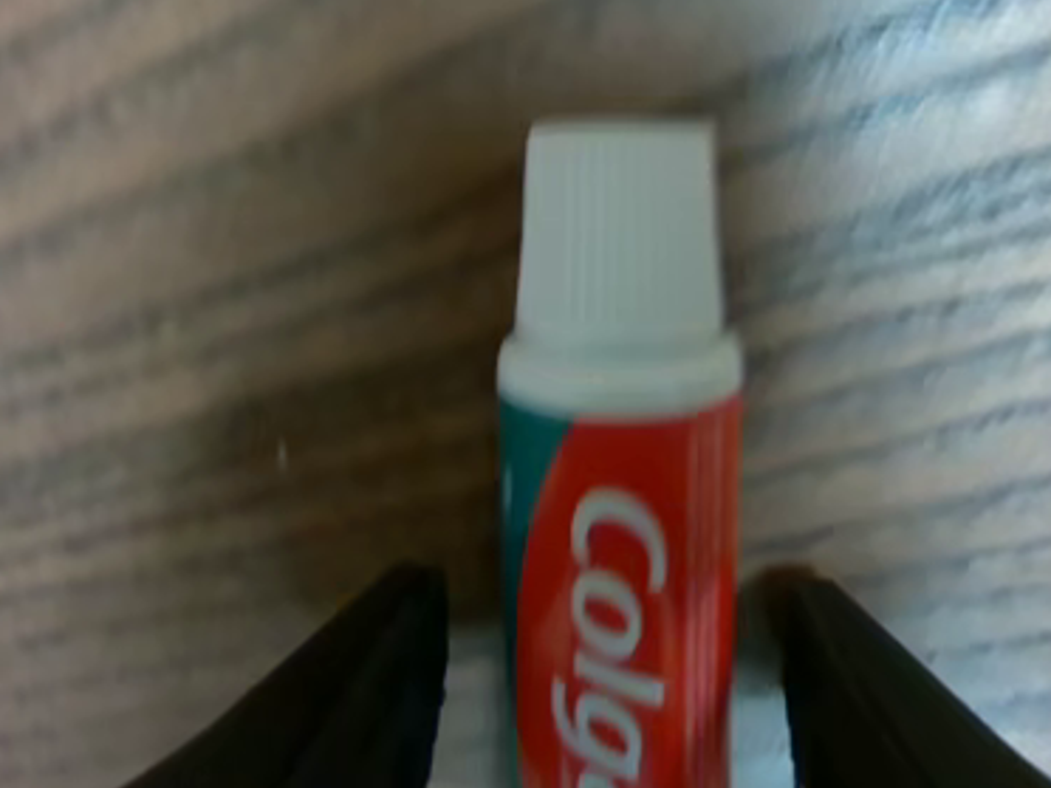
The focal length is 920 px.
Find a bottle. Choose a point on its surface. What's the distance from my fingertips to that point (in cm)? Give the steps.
Where the fingertips would meet: at (601, 616), depth ≈ 9.5 cm
Bottle: at (622, 371), depth ≈ 7.4 cm
Forward = object depth - fingertip depth = 7.4 - 9.5 = -2.1 cm
Right of the fingertips ≈ 0.2 cm
Down from the fingertips ≈ -2.7 cm
Straight-line distance = sqrt(forward^2 + right^2 + down^2) = sqrt((-2.1)^2 + 0.2^2 + (-2.7)^2) = 3.4 cm
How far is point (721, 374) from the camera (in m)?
0.078
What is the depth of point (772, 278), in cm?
9.3
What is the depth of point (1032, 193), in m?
0.090
